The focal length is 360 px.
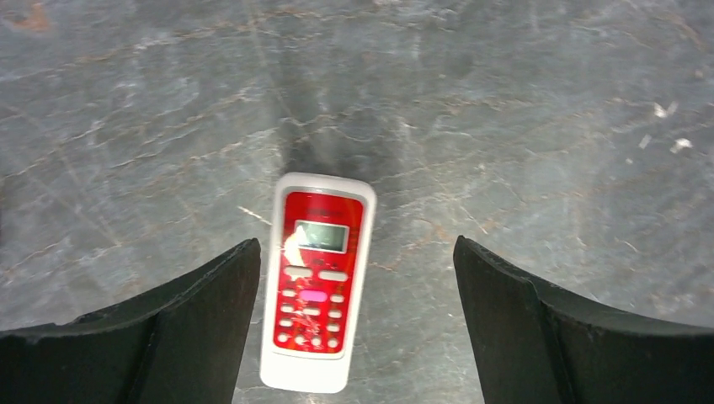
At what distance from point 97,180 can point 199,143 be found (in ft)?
0.202

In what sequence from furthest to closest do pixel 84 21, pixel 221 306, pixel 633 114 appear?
pixel 633 114
pixel 84 21
pixel 221 306

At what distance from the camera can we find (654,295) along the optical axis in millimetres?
231

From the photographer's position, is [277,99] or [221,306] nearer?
[221,306]

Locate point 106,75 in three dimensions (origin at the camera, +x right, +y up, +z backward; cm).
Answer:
(-13.2, 6.5, -18.4)

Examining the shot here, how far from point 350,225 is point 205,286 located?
102 millimetres

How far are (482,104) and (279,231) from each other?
12.8 cm

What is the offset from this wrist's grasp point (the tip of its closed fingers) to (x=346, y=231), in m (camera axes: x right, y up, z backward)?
(-0.006, 0.004, -0.044)

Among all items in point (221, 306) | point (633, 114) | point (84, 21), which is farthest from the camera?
point (633, 114)

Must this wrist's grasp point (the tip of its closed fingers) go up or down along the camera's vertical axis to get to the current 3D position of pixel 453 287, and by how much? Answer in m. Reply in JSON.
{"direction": "down", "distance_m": 0.033}

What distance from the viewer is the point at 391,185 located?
0.673 ft

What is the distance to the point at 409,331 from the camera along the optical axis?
23.0 cm

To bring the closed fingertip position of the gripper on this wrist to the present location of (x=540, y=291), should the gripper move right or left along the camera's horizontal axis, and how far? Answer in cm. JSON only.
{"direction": "right", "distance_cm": 4.8}

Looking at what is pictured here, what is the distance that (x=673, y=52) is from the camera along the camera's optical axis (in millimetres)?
193

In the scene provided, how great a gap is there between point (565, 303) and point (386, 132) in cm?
13.3

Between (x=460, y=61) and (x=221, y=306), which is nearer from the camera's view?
(x=221, y=306)

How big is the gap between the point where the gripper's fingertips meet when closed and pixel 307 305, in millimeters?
73

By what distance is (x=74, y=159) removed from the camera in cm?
19.4

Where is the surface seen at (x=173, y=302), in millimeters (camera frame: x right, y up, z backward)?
(-45, -24, -86)

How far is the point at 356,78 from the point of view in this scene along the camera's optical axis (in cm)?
19.0

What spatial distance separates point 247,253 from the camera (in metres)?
0.131

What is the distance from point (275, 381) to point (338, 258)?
0.091m

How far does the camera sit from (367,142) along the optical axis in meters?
0.199

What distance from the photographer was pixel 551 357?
0.256 feet

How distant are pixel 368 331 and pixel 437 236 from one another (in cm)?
7.5

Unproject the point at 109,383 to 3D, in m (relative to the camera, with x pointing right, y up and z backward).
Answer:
(-0.044, -0.032, -0.063)

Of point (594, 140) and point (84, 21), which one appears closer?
point (84, 21)
